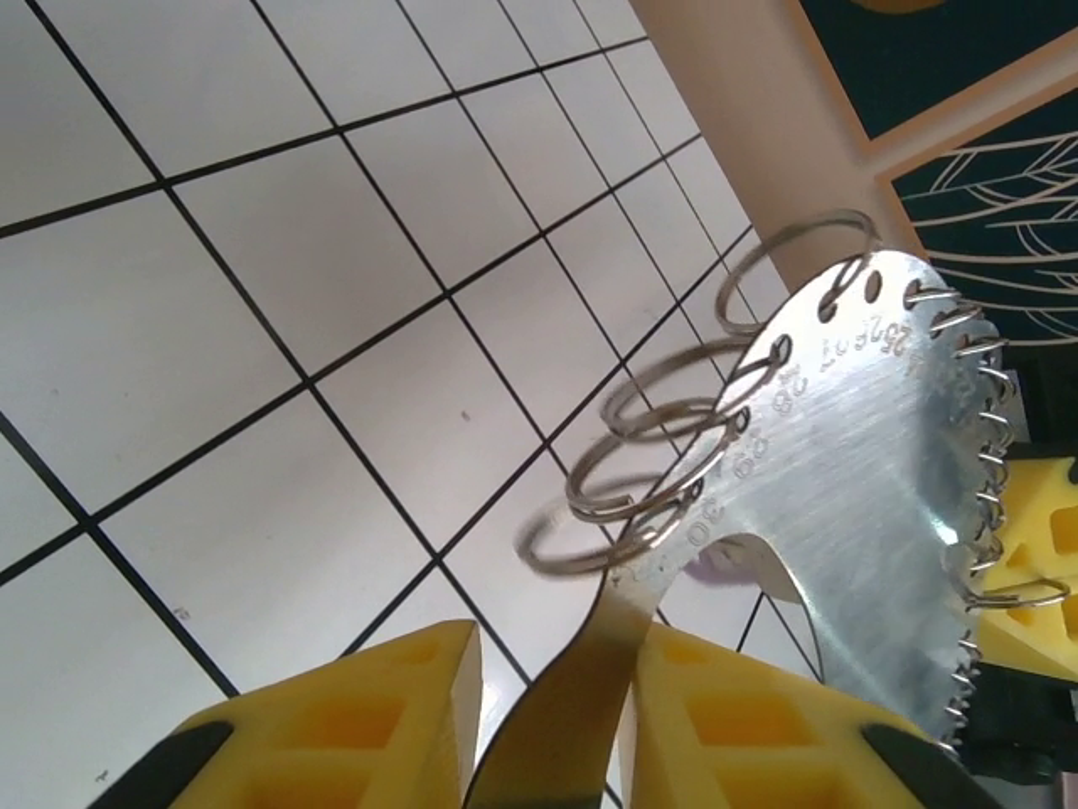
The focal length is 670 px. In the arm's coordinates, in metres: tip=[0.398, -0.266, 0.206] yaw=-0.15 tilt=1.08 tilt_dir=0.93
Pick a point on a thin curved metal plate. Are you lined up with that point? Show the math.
Thin curved metal plate: at (854, 472)
Where the gripper would land if lowered vertically: (167, 682)
Error right in the picture ≈ 0.039 m
Error up in the picture ≈ 0.027 m
Picture right, in the arm's axes = (cos(yaw), sin(yaw)) = (cos(-0.15), sin(-0.15)) = (0.989, -0.149)
Picture up, in the arm's axes = (-sin(yaw), cos(yaw)) = (0.149, 0.989)
Move = error right * picture right + error up * picture up = 0.039 * (0.989, -0.149) + 0.027 * (0.149, 0.989) = (0.043, 0.021) m
Target = tip + move = (0.398, -0.266) + (0.043, 0.021) = (0.441, -0.245) m
Distance to move = sqrt(0.043^2 + 0.021^2) = 0.048 m
Lined up (within 0.02 m)? 0.048 >= 0.02, so no
